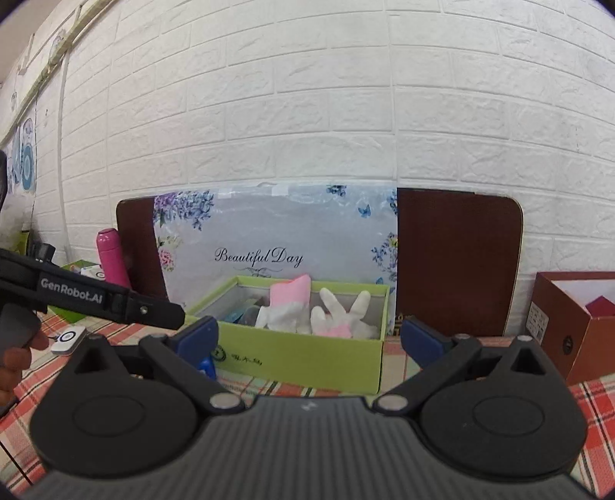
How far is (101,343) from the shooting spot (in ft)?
0.23

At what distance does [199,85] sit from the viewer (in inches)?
18.64

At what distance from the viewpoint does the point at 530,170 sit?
0.35 m

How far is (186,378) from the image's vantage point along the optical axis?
6.4 cm

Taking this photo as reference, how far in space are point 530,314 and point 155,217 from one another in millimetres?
762

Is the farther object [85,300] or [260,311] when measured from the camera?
[260,311]

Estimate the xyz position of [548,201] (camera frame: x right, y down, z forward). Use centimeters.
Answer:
(40.8, -8.3, 35.4)

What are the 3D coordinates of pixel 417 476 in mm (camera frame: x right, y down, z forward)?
(18, 38, 35)

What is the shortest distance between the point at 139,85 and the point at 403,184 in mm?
632

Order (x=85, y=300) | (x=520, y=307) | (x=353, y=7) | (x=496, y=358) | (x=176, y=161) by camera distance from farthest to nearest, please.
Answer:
(x=176, y=161), (x=520, y=307), (x=353, y=7), (x=85, y=300), (x=496, y=358)

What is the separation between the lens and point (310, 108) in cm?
43.4

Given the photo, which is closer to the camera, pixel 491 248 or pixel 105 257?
pixel 491 248

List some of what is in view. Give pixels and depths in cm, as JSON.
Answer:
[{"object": "lime-green box", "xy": [300, 358], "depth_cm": 33.7}]

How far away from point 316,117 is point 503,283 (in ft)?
1.36

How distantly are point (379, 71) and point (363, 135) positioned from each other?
0.12 meters

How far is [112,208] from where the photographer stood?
62.5 centimetres

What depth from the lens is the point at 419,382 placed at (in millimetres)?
64

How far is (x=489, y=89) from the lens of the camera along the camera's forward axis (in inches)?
13.34
